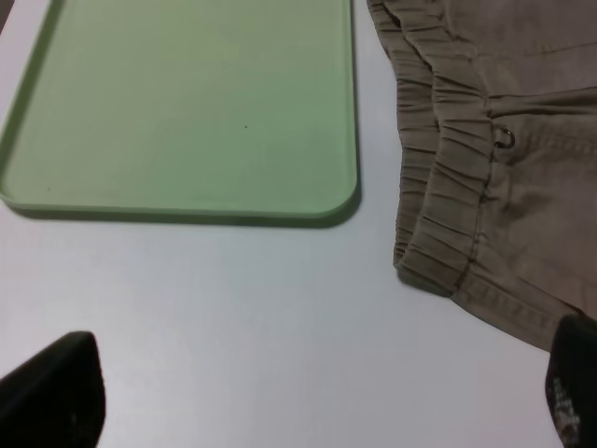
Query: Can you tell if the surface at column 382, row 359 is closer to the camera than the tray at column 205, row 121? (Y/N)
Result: Y
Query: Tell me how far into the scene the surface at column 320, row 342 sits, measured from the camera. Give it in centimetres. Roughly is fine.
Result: 36 centimetres
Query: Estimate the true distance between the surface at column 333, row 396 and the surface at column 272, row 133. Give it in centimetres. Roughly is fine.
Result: 20 centimetres
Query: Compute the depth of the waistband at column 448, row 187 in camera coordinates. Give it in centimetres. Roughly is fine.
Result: 39 centimetres
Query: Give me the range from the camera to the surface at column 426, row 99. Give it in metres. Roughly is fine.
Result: 0.45 metres
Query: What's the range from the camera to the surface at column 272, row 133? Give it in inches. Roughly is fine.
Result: 17 inches
